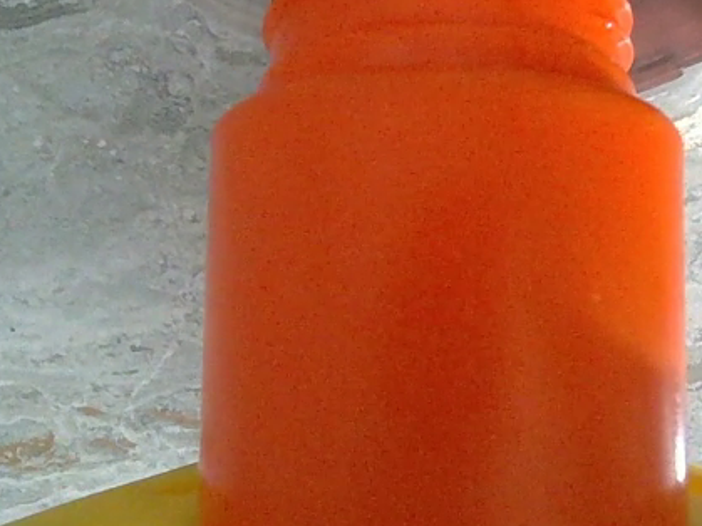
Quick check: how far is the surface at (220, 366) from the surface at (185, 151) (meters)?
roughly 0.071 meters
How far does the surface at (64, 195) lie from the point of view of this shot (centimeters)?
roughly 12.7 centimeters
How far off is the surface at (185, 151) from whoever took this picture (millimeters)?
roughly 124 millimeters
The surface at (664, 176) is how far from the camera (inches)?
roughly 2.4 inches
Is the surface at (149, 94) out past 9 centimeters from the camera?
yes
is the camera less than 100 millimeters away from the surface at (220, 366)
yes
